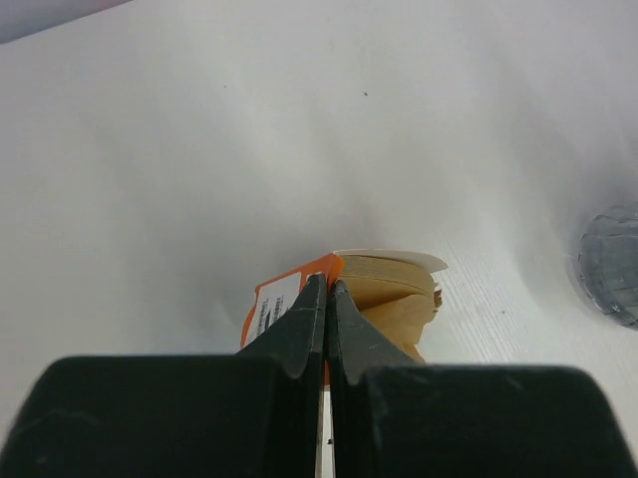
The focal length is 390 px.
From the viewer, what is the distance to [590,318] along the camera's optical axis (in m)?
0.333

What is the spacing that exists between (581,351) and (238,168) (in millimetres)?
330

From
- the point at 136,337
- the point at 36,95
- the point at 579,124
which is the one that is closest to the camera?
the point at 136,337

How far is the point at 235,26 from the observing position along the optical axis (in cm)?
34.6

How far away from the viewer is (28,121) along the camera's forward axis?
1.049 ft

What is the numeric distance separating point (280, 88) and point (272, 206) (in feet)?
0.350

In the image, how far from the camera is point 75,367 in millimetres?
34

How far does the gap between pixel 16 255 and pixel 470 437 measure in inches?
14.77

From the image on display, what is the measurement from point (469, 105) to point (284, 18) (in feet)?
0.607

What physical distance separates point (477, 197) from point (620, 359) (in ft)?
0.606

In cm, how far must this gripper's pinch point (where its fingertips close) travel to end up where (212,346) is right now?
19.2

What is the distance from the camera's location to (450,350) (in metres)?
0.320

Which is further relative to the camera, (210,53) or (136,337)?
(210,53)

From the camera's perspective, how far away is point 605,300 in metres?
0.311

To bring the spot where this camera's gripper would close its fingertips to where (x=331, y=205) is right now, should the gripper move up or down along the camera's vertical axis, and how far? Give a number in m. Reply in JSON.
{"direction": "up", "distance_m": 0.048}

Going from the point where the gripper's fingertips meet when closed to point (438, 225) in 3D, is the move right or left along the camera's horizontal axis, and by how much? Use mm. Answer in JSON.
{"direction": "right", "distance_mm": 97}

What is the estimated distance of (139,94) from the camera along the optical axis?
1.084 ft

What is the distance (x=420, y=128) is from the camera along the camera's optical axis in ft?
1.134

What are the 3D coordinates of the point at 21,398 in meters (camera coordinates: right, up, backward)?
(-0.229, -0.120, -0.291)

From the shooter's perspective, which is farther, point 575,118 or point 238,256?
point 575,118

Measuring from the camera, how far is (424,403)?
0.031m

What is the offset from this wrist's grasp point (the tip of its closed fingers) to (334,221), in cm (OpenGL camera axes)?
(0.8, 3.4, -17.9)

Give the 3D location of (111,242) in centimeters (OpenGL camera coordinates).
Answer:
(-17.2, -0.2, -31.2)

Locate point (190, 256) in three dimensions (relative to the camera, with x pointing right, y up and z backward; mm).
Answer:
(-108, -14, -315)

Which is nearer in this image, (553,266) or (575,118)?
(553,266)

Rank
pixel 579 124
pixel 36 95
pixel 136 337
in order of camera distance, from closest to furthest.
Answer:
pixel 136 337 < pixel 36 95 < pixel 579 124

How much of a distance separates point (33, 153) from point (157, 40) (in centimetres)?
14.1
